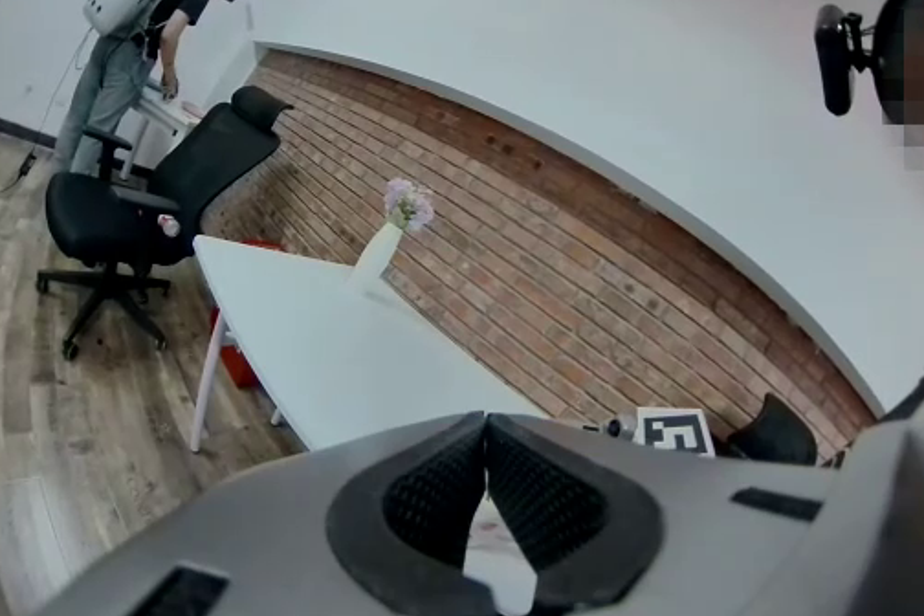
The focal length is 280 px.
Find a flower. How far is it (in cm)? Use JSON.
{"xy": [406, 200], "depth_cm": 66.3}
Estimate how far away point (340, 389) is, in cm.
37.7
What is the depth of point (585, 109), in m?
0.70
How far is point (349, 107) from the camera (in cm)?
111.4
